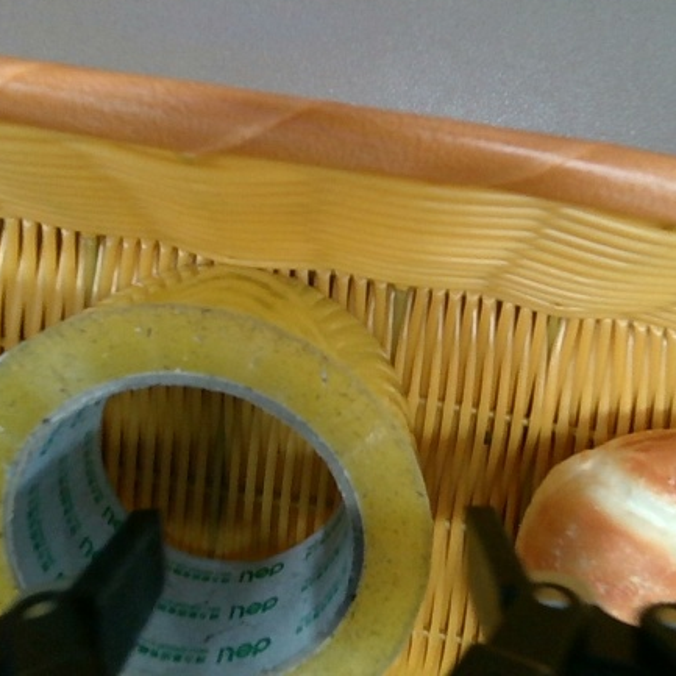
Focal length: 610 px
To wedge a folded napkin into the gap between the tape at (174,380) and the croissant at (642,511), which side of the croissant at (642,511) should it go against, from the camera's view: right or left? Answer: left
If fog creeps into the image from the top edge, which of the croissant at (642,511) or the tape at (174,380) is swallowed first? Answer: the tape
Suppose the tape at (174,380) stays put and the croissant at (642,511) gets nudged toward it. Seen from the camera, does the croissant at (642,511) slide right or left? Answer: left
